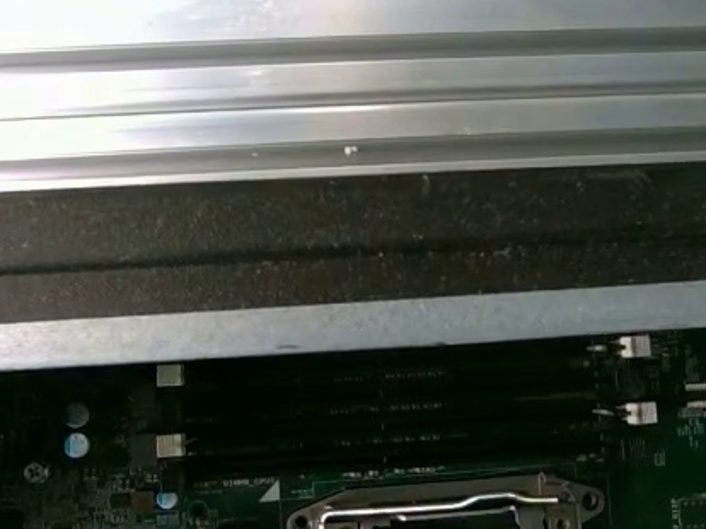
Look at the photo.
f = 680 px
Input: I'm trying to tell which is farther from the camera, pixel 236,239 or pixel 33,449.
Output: pixel 33,449
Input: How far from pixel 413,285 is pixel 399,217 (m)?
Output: 0.007 meters
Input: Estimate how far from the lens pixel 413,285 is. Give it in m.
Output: 0.073 meters
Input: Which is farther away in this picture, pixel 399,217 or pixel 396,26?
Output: pixel 396,26
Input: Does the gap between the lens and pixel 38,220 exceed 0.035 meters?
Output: yes
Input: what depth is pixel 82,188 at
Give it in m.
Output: 0.072 meters
